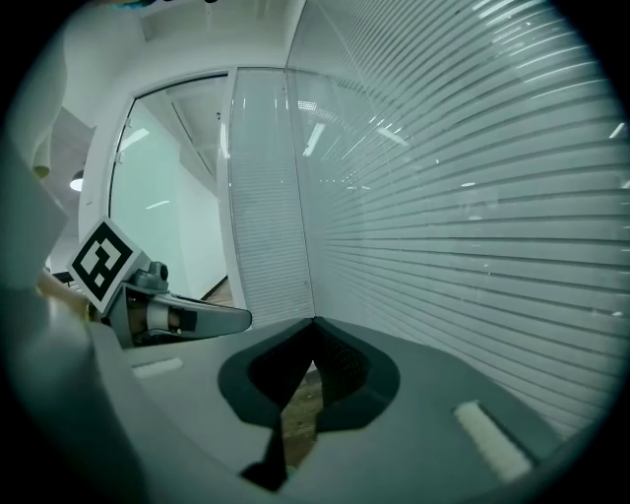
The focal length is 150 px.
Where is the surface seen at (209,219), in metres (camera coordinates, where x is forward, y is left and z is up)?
(3.572, 2.927, 0.755)

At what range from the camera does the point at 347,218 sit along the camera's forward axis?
1.497 ft

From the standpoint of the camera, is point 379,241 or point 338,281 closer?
point 379,241

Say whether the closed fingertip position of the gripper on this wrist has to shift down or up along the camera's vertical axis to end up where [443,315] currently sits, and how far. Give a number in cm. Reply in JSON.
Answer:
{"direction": "down", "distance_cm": 6.3}

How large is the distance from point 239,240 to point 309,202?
44.7cm

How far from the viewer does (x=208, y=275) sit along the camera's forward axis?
120.93 inches

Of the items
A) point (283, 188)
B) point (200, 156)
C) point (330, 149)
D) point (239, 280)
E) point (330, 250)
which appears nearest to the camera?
point (330, 149)

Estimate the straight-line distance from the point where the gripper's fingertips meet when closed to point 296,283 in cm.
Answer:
81.9

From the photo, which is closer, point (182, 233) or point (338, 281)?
point (338, 281)

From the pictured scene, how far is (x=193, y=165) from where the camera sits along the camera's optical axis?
278.0 cm

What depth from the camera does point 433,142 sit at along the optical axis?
165 millimetres

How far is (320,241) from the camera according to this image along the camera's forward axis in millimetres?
718

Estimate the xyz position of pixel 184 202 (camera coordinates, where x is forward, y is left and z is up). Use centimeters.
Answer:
(240.5, 267.7, 90.3)

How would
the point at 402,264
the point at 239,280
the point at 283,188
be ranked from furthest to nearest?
1. the point at 283,188
2. the point at 239,280
3. the point at 402,264

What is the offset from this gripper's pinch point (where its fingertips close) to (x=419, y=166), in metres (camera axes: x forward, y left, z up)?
(0.095, -0.182, 0.186)

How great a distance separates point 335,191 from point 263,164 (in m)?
0.575

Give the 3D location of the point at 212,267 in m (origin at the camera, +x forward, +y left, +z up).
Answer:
(3.357, 2.643, -0.537)

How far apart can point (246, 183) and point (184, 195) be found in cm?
289.6

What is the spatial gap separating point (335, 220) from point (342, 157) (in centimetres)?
22.0

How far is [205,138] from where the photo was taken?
2611 mm

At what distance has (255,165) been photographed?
797 millimetres

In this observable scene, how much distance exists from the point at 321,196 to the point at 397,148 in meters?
0.428

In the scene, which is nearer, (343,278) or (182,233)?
(343,278)

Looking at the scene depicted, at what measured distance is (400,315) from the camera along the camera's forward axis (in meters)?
0.287

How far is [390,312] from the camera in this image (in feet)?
1.044

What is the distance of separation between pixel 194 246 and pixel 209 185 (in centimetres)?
222.7

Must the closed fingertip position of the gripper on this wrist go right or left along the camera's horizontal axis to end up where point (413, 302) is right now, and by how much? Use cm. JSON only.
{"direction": "right", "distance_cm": 20.1}
